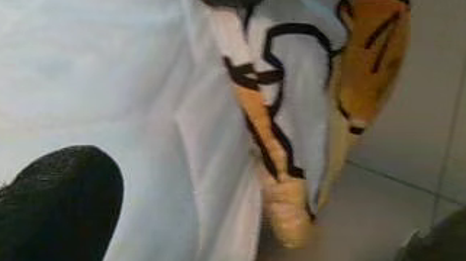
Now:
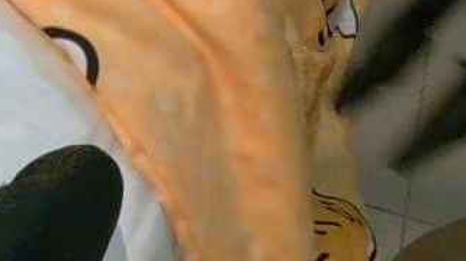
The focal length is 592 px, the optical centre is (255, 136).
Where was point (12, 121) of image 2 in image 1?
[90, 56]
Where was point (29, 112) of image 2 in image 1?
[107, 49]
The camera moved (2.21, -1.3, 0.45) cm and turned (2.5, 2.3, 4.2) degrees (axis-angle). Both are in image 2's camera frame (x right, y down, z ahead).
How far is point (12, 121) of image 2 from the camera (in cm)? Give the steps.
In image 1: (90, 56)
Lens distortion: small
Without the rotation = (90, 56) rotated by (-2.5, -2.3, -4.2) degrees = (60, 95)
Shift in x = 60 - 12 = 48 px
Pixels from centre = 60 - 255 = -195 px
Depth = (focal length × move right - pixels from centre × move ahead) / shift = (592 × 2.21 - (-195) × 0.45) / 48 = (1308.32 - (-87.75)) / 48 = 1396.07 / 48 = 29.1 cm
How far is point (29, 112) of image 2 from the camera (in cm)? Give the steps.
In image 1: (107, 49)
Lens distortion: small
Without the rotation = (107, 49) rotated by (-2.5, -2.3, -4.2) degrees = (77, 86)
Shift in x = 77 - 29 = 48 px
Pixels from centre = 77 - 255 = -178 px
Depth = (focal length × move right - pixels from centre × move ahead) / shift = (592 × 2.21 - (-178) × 0.45) / 48 = (1308.32 - (-80.1)) / 48 = 1388.42 / 48 = 28.9 cm
